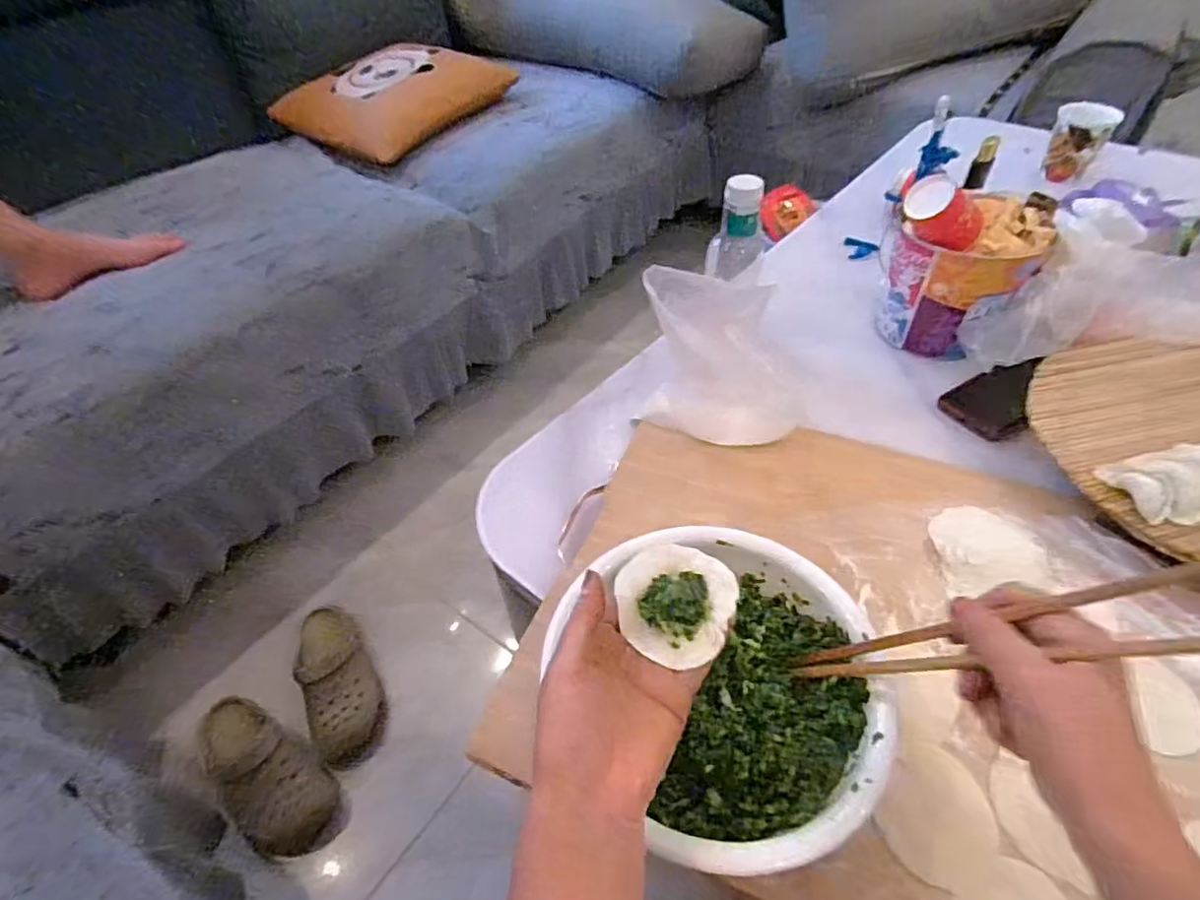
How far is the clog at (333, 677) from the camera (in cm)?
95.3
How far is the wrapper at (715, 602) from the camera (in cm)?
36.0
